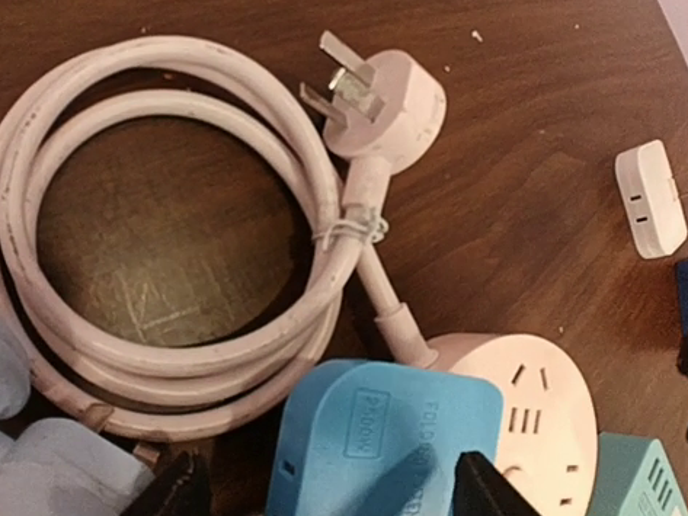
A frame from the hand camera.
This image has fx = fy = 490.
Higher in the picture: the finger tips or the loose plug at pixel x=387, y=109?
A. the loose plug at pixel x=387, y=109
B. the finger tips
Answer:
A. the loose plug at pixel x=387, y=109
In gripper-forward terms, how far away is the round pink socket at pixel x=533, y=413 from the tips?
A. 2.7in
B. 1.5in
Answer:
B. 1.5in
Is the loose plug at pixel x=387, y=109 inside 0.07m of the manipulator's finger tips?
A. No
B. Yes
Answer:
A. No
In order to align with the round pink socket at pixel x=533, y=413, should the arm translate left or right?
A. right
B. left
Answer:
A. right
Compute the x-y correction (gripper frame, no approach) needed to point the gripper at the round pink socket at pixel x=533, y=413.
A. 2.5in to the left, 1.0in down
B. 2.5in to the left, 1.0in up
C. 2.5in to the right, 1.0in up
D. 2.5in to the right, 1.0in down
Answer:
D. 2.5in to the right, 1.0in down
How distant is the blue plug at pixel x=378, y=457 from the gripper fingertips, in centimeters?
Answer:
1.1cm
